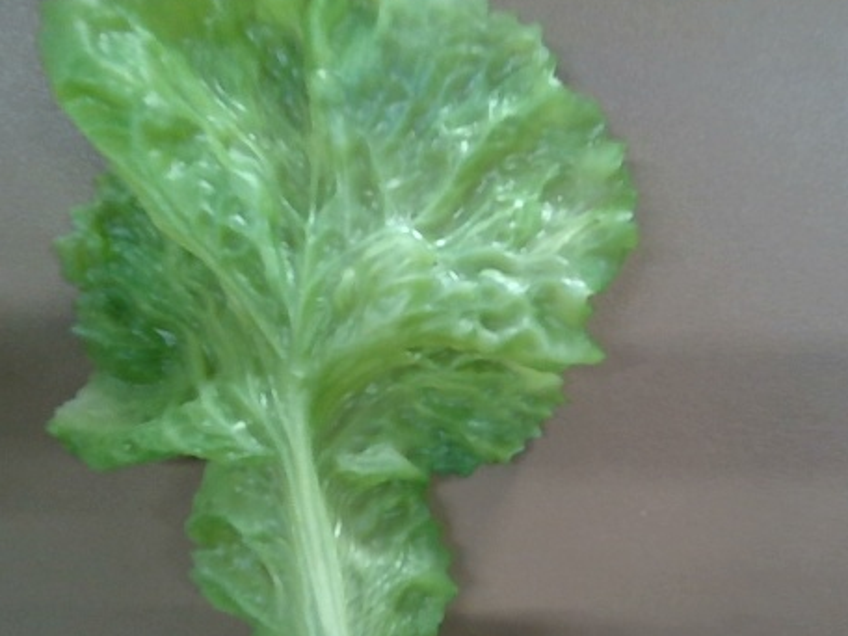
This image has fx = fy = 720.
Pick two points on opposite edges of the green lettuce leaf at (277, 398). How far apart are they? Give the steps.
True span: about 10.7 cm
Opposite edges: (75, 398), (560, 398)
Apparent span = 560 - 75 = 485 px
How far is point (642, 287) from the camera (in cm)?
16.0
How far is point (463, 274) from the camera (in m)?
0.144
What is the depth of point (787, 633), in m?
0.183
